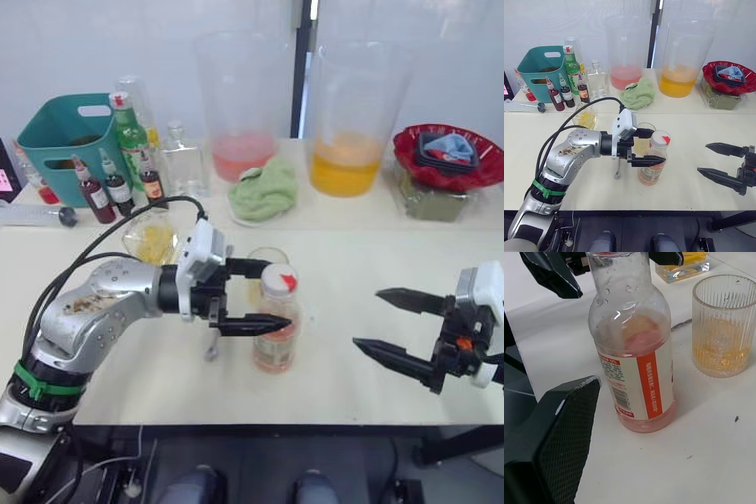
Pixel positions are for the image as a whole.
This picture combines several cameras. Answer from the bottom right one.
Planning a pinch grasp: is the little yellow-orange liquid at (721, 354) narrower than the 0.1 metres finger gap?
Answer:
yep
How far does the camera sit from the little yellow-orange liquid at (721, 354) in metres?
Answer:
0.273 metres
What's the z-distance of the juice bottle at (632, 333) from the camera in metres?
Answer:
0.171 metres
